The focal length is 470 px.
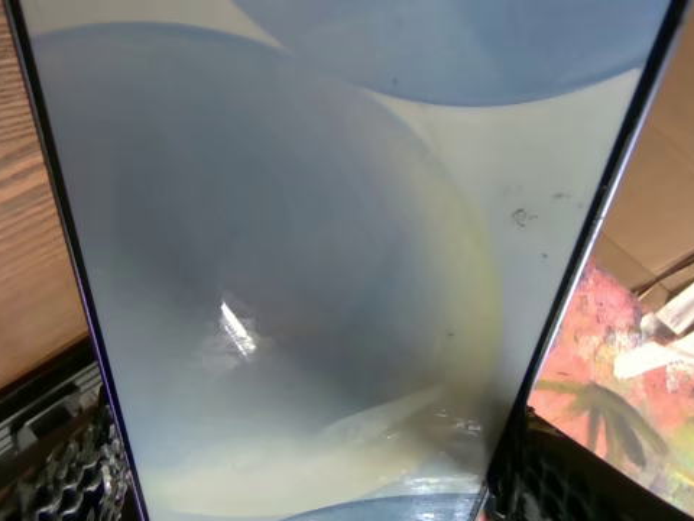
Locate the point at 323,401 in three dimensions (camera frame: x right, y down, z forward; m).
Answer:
(-0.004, 0.025, 0.083)

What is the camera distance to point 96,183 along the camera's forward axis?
6.3 centimetres

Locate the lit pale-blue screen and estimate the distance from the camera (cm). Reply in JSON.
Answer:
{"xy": [288, 248], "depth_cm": 6.9}

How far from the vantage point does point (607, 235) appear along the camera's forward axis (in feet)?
2.787

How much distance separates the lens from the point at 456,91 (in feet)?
0.195

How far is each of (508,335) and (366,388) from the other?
25 mm

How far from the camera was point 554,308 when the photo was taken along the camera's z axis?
73 mm

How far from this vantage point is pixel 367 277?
0.234 feet

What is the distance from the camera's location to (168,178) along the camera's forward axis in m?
0.063

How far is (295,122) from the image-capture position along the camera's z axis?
0.061m

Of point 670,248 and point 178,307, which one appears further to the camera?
point 670,248

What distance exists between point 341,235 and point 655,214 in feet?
2.903

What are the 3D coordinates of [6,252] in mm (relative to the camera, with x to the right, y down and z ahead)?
(-147, -3, 193)

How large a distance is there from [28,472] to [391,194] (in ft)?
0.206

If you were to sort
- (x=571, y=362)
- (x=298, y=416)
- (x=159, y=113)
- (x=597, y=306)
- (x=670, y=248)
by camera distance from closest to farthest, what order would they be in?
(x=159, y=113)
(x=298, y=416)
(x=670, y=248)
(x=597, y=306)
(x=571, y=362)

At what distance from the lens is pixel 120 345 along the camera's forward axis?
75 mm

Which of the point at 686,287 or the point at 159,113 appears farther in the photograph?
the point at 686,287

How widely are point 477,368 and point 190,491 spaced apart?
6.2 cm
